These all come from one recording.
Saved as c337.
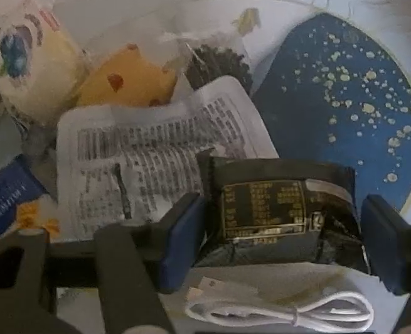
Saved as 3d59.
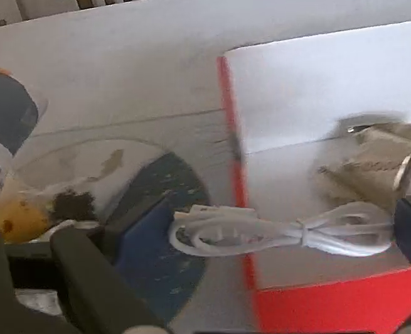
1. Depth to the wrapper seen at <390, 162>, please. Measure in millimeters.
around 320 millimeters
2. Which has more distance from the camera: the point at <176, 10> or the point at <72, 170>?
the point at <176, 10>
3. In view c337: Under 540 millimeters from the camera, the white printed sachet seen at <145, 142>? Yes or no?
yes
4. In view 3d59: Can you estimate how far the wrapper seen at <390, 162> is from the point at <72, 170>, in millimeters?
around 300 millimeters
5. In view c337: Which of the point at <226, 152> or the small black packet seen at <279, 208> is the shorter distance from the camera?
the small black packet seen at <279, 208>
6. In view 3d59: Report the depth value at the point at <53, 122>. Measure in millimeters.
around 520 millimeters
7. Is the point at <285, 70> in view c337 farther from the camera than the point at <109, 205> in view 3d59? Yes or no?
no
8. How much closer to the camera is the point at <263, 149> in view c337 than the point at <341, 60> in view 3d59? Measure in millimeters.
126 millimeters
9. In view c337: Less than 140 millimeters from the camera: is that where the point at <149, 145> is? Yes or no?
no
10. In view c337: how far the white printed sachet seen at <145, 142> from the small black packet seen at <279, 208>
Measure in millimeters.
around 92 millimeters
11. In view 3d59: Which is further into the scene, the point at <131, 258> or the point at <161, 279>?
the point at <161, 279>
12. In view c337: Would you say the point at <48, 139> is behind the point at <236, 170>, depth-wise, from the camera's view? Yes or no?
yes
